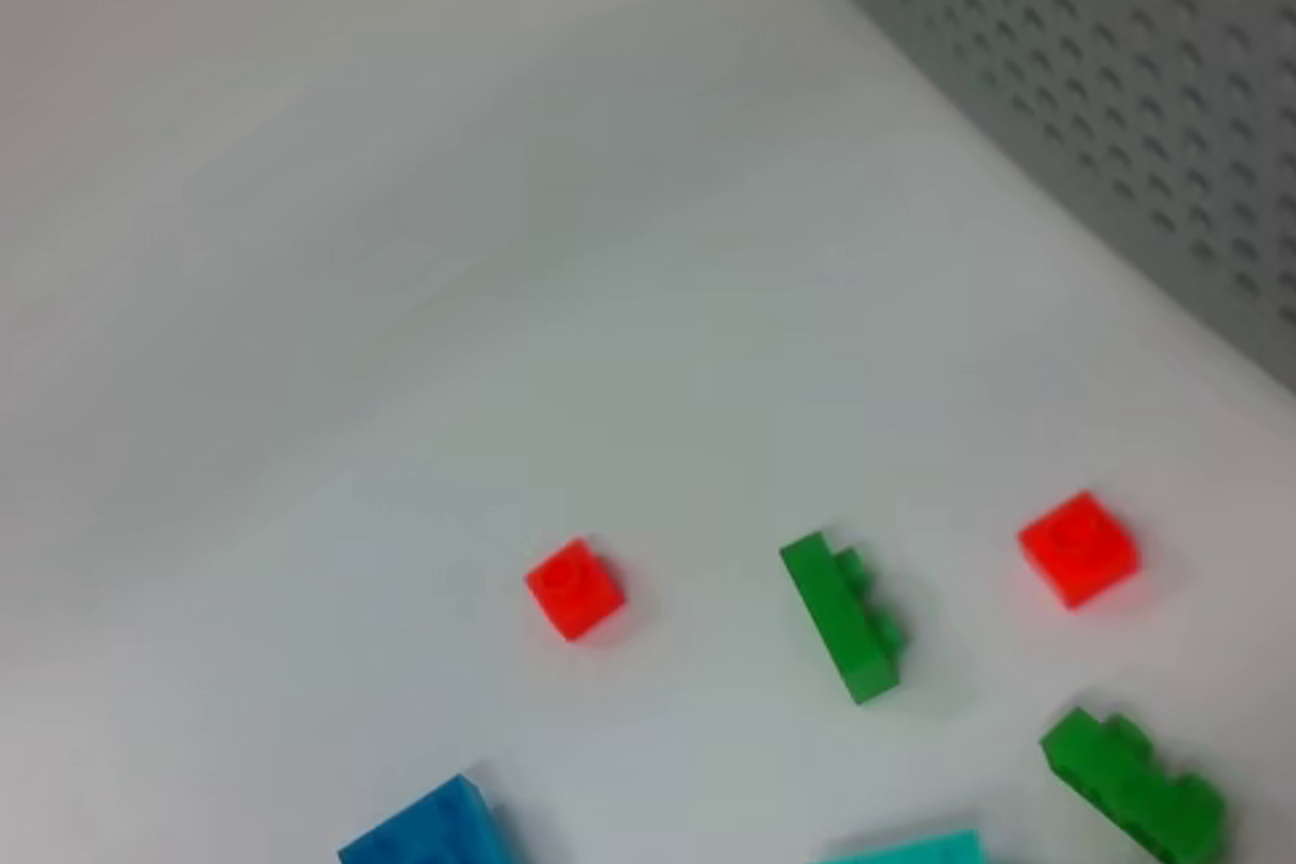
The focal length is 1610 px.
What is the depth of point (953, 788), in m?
0.304
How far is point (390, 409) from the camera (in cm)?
40.3
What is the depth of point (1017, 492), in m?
0.325
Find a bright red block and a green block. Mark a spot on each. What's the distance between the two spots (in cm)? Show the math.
Bright red block: at (1084, 550), depth ~ 30.5 cm
Green block: at (862, 638), depth ~ 31.1 cm
Offset in the image plane ~ 4.4 cm
Depth offset = 31.1 - 30.5 = 0.6 cm
Distance = sqrt(offset in the image plane**2 + depth offset**2) = sqrt(4.4**2 + 0.6**2) = 4.4 cm
